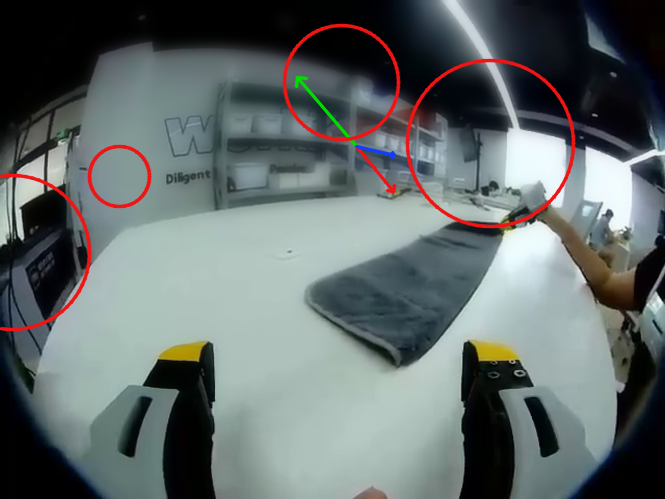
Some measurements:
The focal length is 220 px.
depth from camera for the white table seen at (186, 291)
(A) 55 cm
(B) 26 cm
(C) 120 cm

(B) 26 cm

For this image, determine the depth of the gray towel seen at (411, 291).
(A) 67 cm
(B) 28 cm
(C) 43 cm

(B) 28 cm

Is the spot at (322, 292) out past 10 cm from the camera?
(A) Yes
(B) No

(A) Yes

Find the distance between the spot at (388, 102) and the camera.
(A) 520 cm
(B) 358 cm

(B) 358 cm

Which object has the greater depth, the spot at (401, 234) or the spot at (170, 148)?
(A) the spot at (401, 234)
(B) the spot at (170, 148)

(B) the spot at (170, 148)

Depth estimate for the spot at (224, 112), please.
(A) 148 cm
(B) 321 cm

(A) 148 cm

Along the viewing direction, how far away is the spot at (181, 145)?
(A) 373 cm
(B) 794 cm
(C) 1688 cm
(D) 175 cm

(D) 175 cm

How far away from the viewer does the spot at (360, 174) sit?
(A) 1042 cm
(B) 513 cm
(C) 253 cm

(C) 253 cm

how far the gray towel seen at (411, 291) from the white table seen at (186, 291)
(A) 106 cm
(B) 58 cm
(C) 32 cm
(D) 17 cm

(C) 32 cm

